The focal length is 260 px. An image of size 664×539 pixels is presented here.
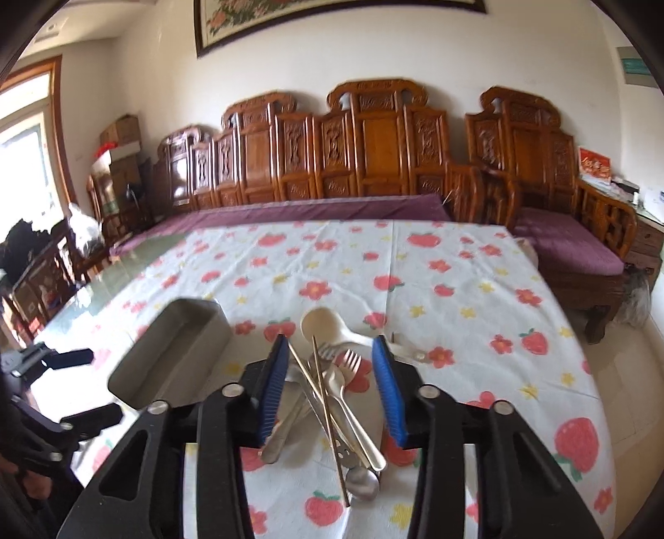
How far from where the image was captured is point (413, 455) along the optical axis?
196 millimetres

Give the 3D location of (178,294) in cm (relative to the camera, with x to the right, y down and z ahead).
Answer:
(-33.4, 3.3, 49.1)

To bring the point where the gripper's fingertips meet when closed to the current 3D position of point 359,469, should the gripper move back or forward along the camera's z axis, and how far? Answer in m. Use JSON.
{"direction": "forward", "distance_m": 0.062}

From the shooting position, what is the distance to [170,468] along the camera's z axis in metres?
0.047

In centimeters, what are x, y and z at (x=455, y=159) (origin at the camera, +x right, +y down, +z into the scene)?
(66.3, -63.5, 112.9)

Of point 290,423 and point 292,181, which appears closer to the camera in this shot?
point 290,423

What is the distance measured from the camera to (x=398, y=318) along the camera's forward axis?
0.361 m

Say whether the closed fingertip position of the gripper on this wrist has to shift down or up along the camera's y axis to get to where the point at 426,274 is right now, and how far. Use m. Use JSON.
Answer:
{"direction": "up", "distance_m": 0.047}

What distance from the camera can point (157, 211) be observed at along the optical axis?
169.0 centimetres

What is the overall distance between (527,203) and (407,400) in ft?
4.617

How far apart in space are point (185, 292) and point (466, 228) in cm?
69.1

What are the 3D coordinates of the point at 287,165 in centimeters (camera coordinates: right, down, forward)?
(-23.8, -63.3, 130.0)

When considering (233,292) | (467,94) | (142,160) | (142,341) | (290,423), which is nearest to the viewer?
(290,423)

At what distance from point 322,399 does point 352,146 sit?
1229 mm

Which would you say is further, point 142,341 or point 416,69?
point 416,69

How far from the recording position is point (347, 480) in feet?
0.600

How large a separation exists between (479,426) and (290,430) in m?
0.227

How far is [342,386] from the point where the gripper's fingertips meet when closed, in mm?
152

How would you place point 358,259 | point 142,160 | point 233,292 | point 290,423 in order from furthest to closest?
point 142,160, point 358,259, point 233,292, point 290,423

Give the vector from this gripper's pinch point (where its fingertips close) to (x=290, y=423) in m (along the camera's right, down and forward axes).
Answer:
(-0.044, 0.119, 0.113)

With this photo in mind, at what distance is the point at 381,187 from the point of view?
1213 millimetres

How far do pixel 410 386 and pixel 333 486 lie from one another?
0.604 ft

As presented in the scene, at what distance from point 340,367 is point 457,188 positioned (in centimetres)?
89.7

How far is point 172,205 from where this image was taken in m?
1.625

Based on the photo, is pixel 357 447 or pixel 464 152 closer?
pixel 357 447

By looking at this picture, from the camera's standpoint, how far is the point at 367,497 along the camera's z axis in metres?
0.166

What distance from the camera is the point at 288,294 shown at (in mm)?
445
